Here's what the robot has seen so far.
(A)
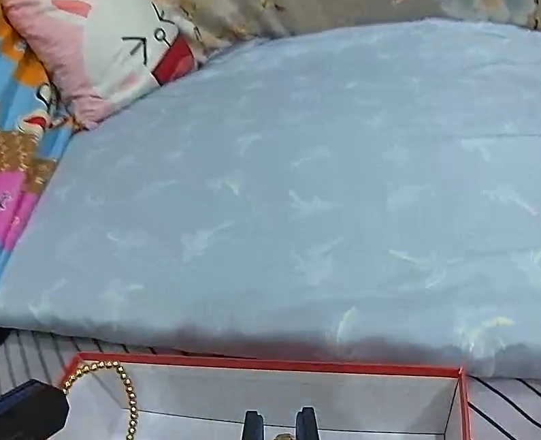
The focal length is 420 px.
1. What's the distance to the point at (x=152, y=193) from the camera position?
The point at (x=152, y=193) has a depth from the camera of 44.6 centimetres.
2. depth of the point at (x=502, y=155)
The camera depth at the point at (x=502, y=155) is 37.7 centimetres.
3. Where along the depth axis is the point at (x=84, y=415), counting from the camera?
From the viewpoint of this photo, the point at (x=84, y=415) is 23.2 centimetres away.
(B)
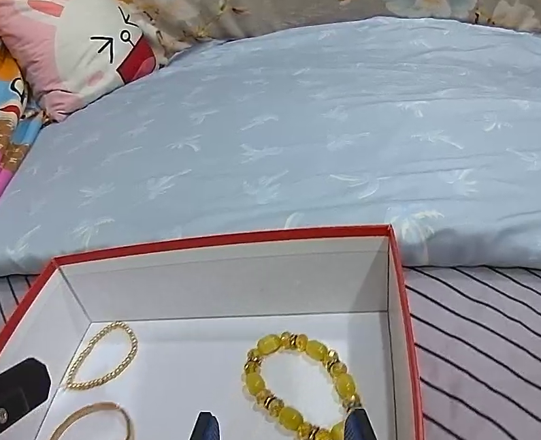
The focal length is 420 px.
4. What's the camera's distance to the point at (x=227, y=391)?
From the look of it, the point at (x=227, y=391) is 22.4 centimetres from the camera.
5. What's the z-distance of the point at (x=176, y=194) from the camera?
The camera sees the point at (x=176, y=194) at a depth of 36.9 centimetres.
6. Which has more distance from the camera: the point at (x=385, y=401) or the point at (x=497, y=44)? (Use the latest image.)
Of the point at (x=497, y=44) and the point at (x=385, y=401), the one sitting further away is the point at (x=497, y=44).
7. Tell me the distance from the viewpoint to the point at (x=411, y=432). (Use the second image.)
The point at (x=411, y=432) sits 13.1 centimetres from the camera.
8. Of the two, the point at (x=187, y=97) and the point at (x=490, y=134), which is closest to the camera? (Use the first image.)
Looking at the point at (x=187, y=97) and the point at (x=490, y=134), what sits nearer the lens is the point at (x=490, y=134).
